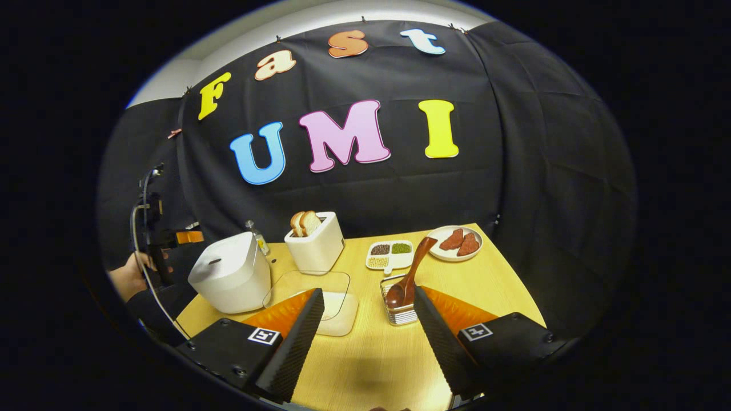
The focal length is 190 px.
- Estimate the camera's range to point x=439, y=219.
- roughly 82.4cm
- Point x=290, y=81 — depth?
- roughly 58.6cm
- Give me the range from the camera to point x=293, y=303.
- roughly 10.7cm
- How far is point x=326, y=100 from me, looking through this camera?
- roughly 64.1cm
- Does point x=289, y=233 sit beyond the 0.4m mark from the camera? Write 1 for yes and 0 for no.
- 1
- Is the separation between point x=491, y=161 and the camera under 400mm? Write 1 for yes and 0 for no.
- 0
